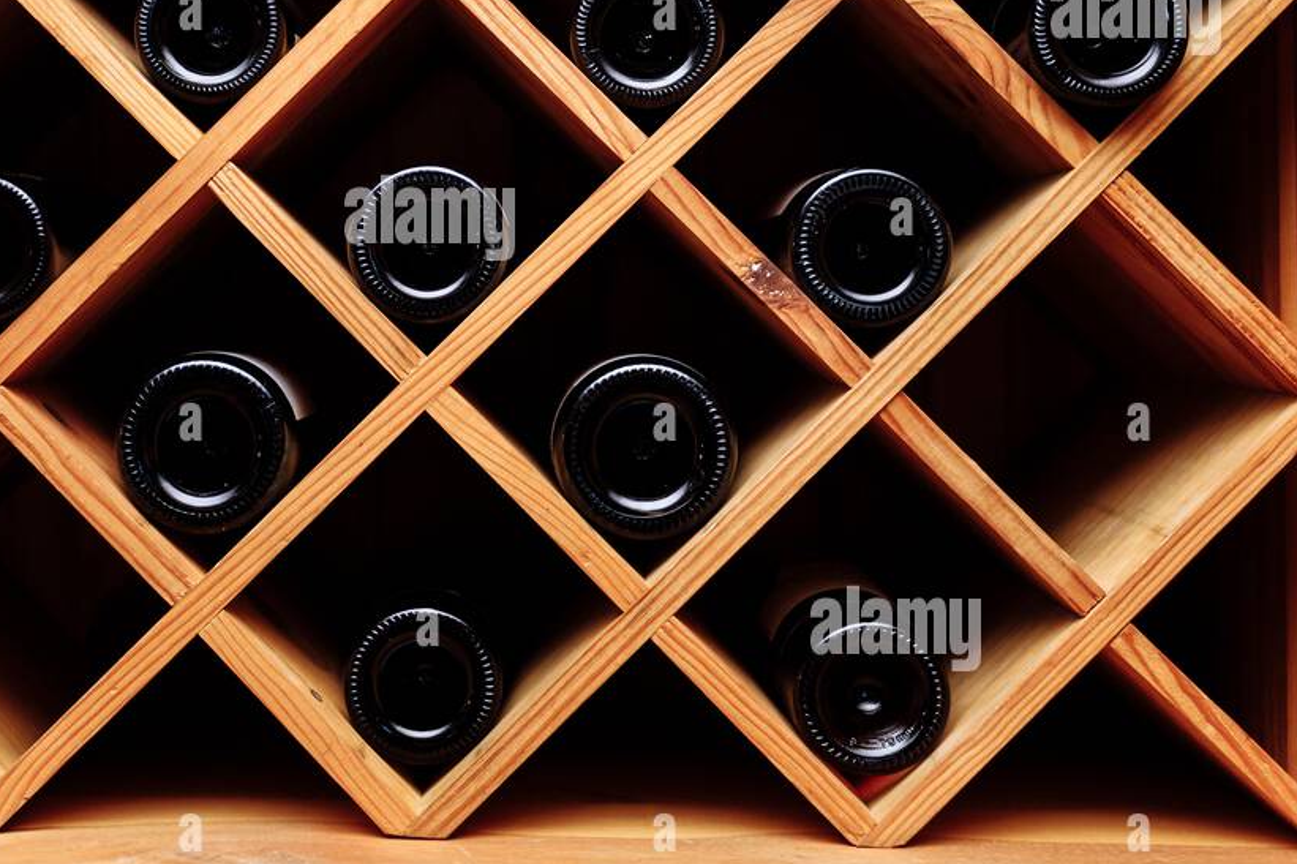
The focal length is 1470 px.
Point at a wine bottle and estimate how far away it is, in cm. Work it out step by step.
Pixel: (1095, 29)
Edges: (992, 22), (1184, 35)
Size in the image = sqrt((1184 - 992)^2 + (35 - 22)^2) = 192 px
Actual size: about 8.4 cm
Depth = focal length * actual size / size in the image = 1470 * 8.4 / 192 = 64.3 cm
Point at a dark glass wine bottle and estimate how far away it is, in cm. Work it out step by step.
Pixel: (852, 673)
Edges: (787, 575), (910, 762)
Size in the image = sqrt((910 - 787)^2 + (762 - 575)^2) = 224 px
Actual size: about 10.1 cm
Depth = focal length * actual size / size in the image = 1470 * 10.1 / 224 = 66.3 cm
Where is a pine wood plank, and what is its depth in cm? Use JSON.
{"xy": [354, 863], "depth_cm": 62.3}
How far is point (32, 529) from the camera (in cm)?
85.2
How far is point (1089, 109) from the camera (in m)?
0.67
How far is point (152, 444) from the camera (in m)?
0.67
